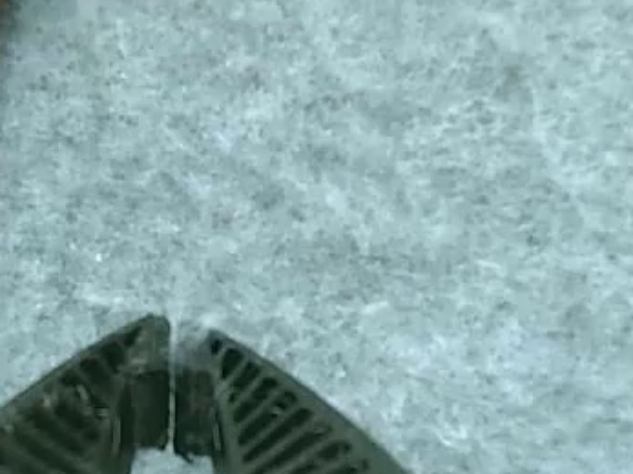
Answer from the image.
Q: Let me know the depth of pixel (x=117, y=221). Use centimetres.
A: 13.9 cm
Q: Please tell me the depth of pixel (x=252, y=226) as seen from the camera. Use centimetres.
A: 14.0 cm
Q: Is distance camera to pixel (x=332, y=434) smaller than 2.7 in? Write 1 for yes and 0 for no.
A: 0
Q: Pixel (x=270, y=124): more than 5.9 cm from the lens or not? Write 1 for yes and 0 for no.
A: 1
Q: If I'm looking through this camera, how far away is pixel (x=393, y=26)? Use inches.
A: 5.6 in
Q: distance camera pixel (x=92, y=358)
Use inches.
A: 4.4 in
